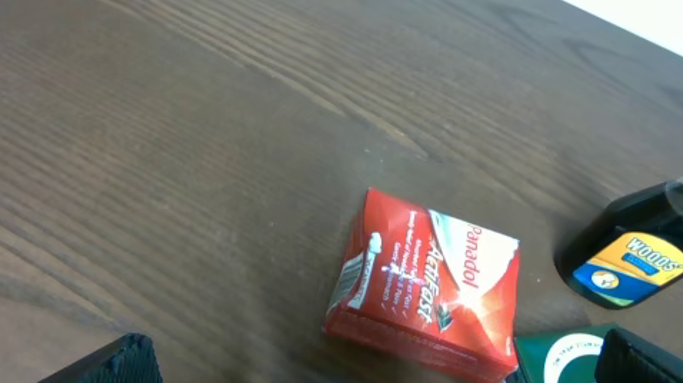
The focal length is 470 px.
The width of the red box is 8 centimetres.
